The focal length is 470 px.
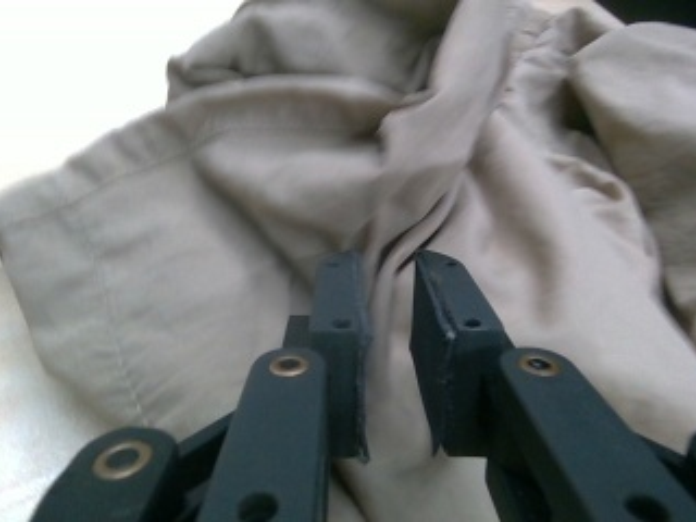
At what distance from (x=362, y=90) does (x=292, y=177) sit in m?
0.04

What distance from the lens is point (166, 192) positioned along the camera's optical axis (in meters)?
0.11

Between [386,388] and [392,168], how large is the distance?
5.5cm

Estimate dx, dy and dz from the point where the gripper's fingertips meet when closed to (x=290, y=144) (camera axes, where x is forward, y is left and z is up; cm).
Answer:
(1.1, 2.3, 3.8)

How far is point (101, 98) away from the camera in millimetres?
181

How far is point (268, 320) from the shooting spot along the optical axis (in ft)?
0.34

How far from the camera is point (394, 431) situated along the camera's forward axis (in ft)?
0.29

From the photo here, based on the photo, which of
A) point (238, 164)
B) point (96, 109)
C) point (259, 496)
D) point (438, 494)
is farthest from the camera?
point (96, 109)

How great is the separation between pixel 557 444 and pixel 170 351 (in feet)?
0.24

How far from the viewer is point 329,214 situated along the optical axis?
11.3 centimetres

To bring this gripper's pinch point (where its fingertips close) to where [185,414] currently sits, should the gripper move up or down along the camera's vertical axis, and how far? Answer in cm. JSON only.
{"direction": "down", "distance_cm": 2.3}

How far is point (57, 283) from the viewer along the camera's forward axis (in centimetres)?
9.8

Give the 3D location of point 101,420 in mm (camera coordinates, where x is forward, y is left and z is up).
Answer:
(98, 52, -33)

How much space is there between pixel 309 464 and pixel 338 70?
11.9cm

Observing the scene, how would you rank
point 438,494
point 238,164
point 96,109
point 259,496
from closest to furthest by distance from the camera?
point 259,496, point 438,494, point 238,164, point 96,109

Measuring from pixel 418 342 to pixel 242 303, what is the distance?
0.132 ft

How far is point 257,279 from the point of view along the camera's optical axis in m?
0.11

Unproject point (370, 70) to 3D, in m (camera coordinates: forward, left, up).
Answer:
(0.145, -0.007, 0.059)

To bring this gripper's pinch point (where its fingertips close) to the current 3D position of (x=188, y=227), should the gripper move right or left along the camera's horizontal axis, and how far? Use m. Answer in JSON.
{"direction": "left", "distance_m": 0.046}

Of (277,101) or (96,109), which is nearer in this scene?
(277,101)

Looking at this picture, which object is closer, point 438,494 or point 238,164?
point 438,494

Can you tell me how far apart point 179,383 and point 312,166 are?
0.06m

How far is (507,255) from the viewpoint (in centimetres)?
14.8

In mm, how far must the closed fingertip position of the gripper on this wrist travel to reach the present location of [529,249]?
62

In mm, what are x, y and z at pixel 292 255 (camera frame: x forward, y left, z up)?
(113, 13, 1)

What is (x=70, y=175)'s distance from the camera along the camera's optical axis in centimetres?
10.8
